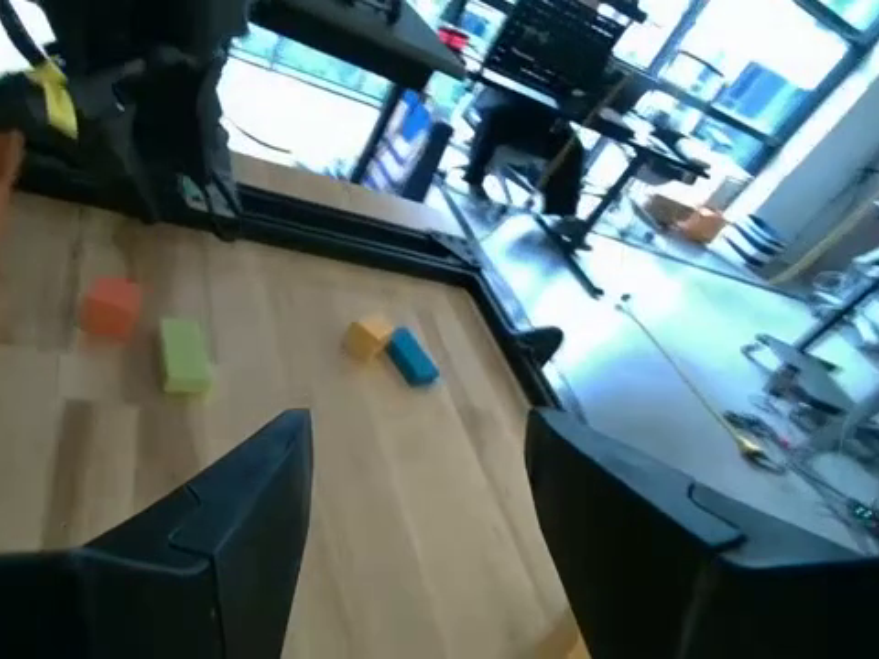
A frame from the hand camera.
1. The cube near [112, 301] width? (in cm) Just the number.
3.6
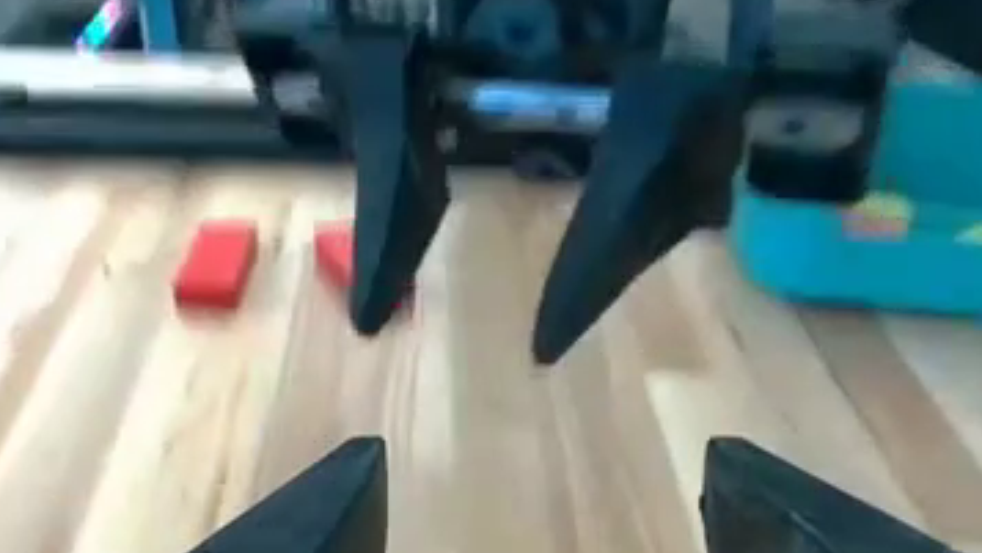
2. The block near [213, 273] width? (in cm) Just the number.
3.4
